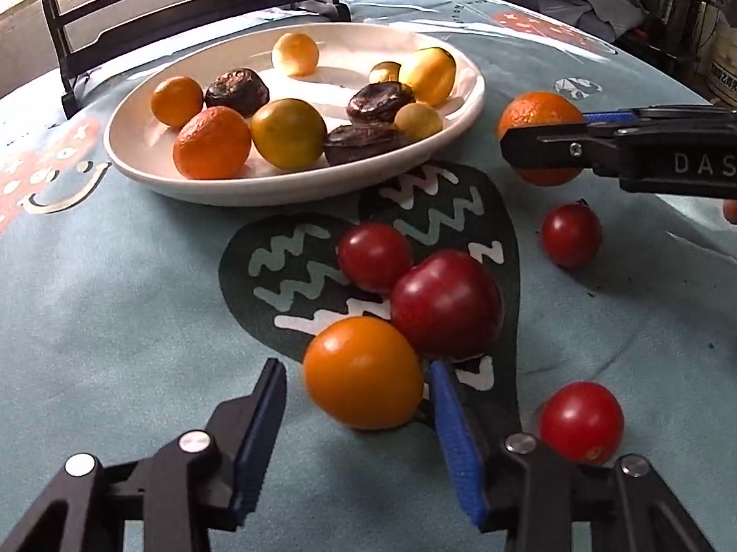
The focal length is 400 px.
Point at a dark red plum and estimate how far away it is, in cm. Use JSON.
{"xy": [447, 305], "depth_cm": 12.5}
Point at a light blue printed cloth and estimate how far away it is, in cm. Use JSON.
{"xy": [32, 308], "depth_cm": 15.8}
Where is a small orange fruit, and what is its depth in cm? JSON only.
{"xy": [362, 373], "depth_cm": 11.5}
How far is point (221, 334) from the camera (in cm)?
15.5
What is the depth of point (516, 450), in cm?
7.2
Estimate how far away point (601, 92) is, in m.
0.28
